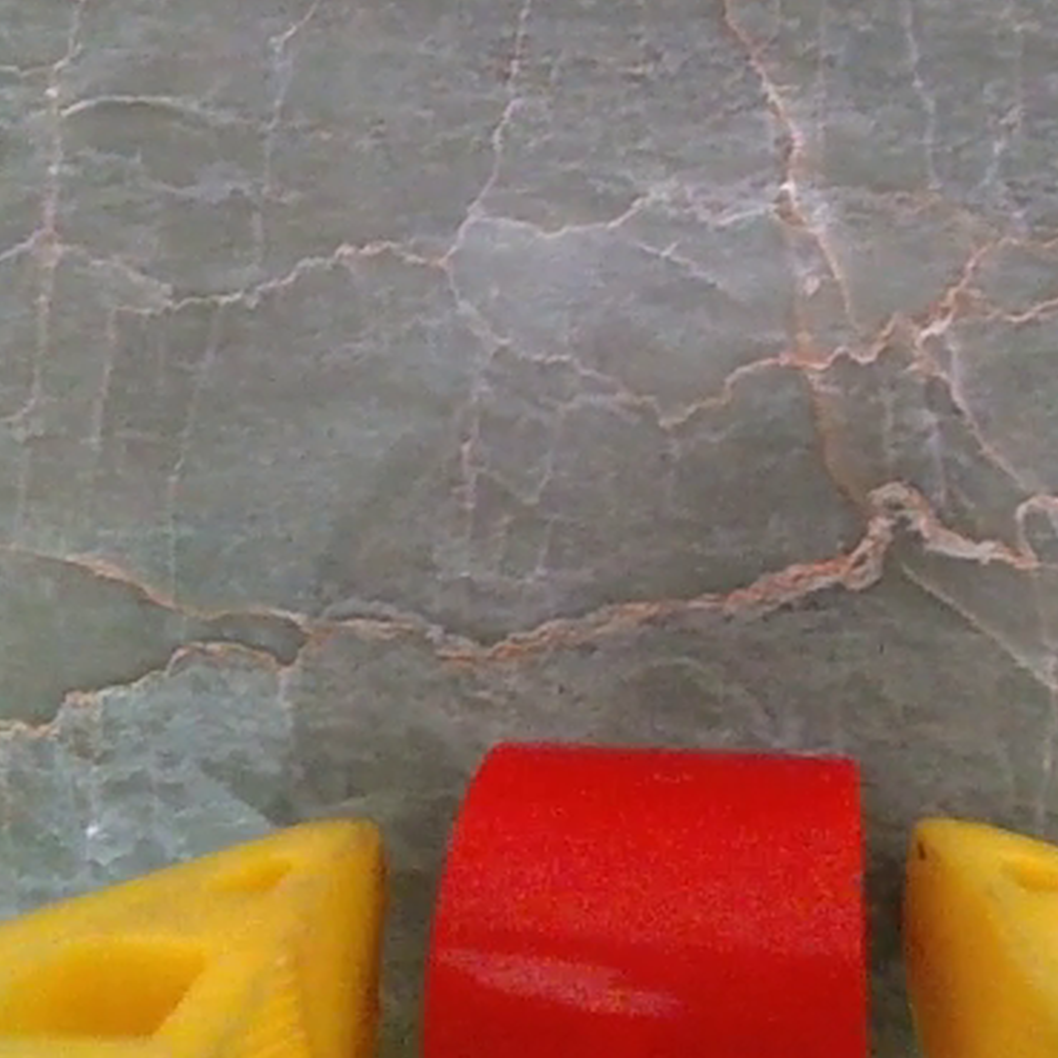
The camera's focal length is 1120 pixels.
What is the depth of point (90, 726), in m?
0.106
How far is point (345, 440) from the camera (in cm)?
10.4
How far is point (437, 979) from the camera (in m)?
0.082
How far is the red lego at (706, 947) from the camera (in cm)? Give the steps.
True size: about 3.2 cm
Edges: (431, 947), (864, 947)
Size in the image = 864 - 431 = 433 px
Depth = focal length * true size / size in the image = 1120 * 3.2 / 433 = 8.3 cm
